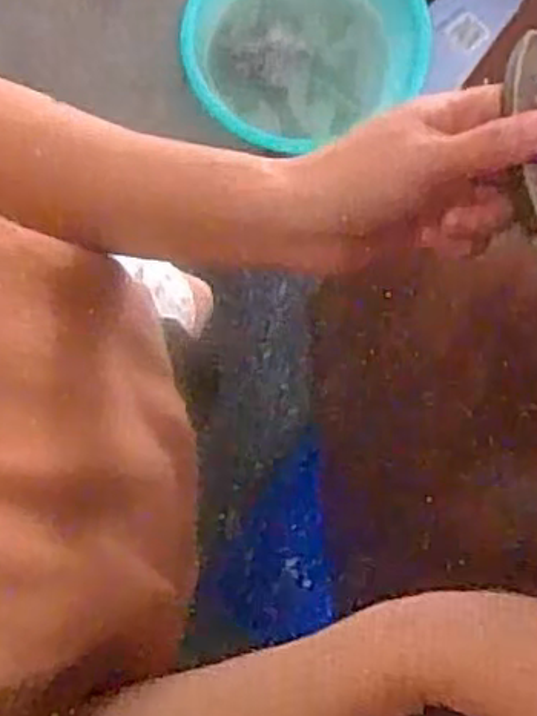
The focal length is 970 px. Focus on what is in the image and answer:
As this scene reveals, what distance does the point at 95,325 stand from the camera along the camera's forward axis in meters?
0.46

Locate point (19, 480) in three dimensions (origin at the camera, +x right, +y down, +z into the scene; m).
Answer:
(-0.096, 0.047, 0.369)

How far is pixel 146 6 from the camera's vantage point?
6.004 ft

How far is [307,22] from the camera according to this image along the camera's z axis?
153.3cm

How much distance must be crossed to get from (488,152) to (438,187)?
2.7 cm

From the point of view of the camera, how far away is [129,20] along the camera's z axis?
1849 millimetres

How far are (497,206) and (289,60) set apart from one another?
3.821 feet

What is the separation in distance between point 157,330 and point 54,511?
0.17 metres

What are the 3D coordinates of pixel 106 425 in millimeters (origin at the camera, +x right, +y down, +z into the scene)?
(-78, 32, 461)

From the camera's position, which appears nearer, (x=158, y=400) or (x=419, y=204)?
(x=419, y=204)

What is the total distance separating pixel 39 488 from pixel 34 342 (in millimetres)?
60

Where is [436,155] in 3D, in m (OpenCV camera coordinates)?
(0.074, -0.091, 0.439)

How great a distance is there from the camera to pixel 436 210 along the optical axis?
45.4 centimetres

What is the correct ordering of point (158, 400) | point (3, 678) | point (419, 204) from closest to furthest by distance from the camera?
point (3, 678) < point (419, 204) < point (158, 400)

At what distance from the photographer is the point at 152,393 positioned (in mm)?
522

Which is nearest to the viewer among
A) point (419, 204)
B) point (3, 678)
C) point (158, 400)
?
point (3, 678)

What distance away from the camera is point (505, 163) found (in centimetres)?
44.1

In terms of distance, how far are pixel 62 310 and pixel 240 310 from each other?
0.555 ft

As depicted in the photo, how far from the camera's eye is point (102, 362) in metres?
0.46

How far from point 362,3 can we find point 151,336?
1.15 m

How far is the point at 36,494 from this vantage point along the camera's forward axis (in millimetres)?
381

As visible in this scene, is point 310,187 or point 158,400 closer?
point 310,187
